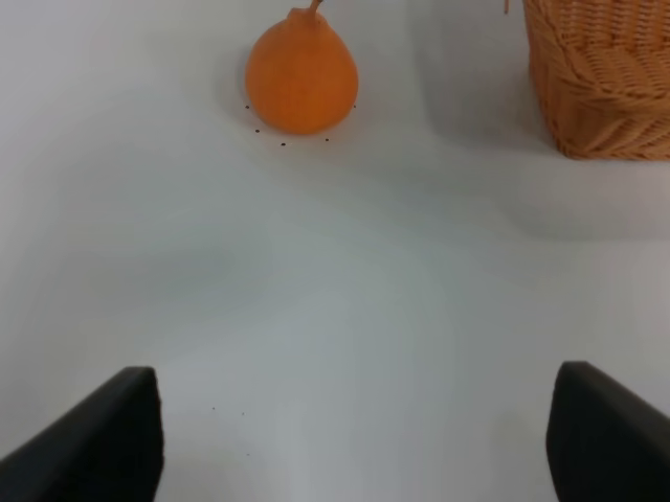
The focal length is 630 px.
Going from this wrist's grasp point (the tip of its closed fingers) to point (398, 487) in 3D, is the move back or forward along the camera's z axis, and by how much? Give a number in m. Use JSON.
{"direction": "forward", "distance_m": 0.223}

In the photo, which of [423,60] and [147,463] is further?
[423,60]

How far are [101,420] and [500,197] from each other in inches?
15.76

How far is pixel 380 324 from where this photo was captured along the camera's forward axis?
40.1cm

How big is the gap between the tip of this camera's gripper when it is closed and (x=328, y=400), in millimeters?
256

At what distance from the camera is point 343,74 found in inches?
18.40

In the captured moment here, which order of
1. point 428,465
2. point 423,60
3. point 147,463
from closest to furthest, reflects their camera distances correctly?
point 147,463 → point 428,465 → point 423,60

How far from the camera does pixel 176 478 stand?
1.131 feet

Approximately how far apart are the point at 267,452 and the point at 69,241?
19.6cm

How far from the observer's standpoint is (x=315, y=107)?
1.516 ft

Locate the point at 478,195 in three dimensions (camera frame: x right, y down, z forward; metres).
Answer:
(0.100, -0.044, 0.461)

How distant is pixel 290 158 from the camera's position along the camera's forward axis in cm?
47.2

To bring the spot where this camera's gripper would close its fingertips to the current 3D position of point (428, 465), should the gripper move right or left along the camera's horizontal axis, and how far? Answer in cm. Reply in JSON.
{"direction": "right", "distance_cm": 4.5}

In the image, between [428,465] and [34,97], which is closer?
[428,465]

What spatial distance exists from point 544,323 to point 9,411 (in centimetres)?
32.3

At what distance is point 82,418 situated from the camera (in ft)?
0.320

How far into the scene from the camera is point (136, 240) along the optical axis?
0.427m

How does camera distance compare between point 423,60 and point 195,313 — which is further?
point 423,60

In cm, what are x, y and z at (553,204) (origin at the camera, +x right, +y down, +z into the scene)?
(15.3, -3.6, 45.9)

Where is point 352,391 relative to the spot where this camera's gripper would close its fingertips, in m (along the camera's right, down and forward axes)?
(0.003, 0.051, 0.253)

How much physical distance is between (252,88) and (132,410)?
396mm

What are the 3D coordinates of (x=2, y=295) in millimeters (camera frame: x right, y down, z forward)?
(-211, 25, 401)

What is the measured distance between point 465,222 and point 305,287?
0.124 meters

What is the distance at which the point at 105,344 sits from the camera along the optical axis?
0.385 m

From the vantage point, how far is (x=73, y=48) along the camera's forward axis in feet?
1.718

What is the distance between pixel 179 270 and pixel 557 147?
0.969 feet

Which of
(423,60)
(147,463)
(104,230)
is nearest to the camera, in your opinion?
(147,463)
